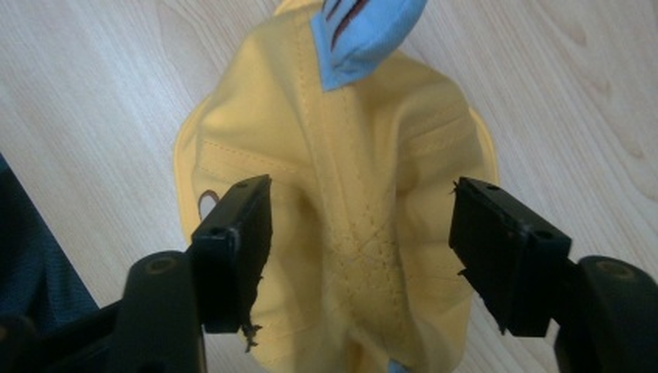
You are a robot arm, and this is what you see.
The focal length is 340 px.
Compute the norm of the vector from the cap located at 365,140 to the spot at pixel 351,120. Close to 6 mm.
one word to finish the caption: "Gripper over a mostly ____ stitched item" yellow
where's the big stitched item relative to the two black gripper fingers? between and below them
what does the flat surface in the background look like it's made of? wood or wood-look laminate
